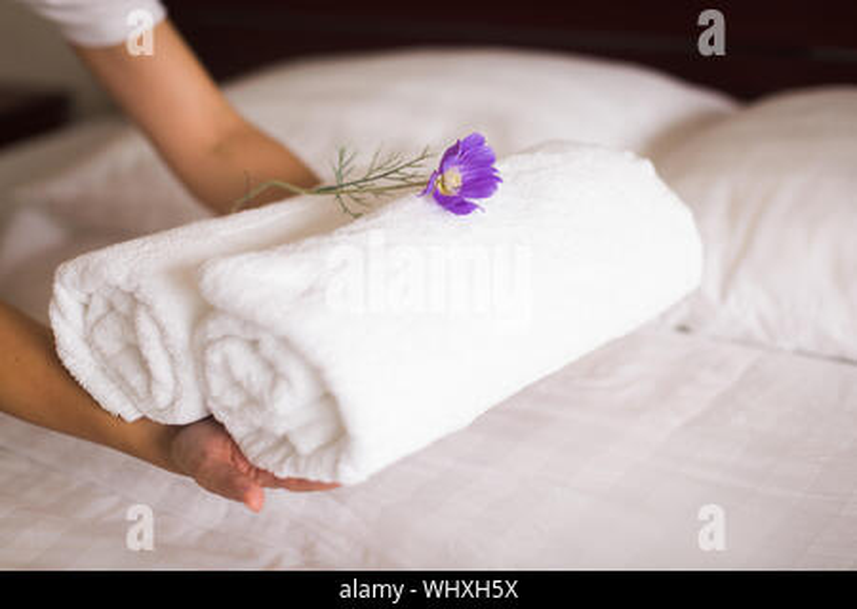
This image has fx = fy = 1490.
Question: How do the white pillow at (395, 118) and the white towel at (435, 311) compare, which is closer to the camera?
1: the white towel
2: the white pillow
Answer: 1

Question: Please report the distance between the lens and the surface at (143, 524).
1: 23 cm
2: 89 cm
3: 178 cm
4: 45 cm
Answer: 2

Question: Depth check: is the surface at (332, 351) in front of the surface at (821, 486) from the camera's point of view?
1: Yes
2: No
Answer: 1

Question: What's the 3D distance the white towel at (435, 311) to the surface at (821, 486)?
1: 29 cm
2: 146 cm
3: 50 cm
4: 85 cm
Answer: 1

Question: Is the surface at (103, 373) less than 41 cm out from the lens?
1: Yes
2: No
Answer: 2

